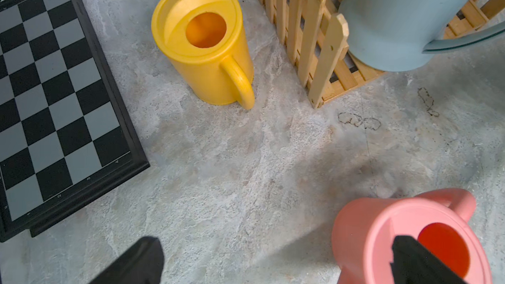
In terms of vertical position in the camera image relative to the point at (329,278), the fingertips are further up.
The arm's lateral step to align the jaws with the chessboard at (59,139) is 26.7 centimetres left.
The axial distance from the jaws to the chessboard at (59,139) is 18.9 centimetres.
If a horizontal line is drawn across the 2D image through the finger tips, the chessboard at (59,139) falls above it.
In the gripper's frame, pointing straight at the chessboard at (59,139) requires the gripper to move down.
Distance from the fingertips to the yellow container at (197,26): 22.9 centimetres.
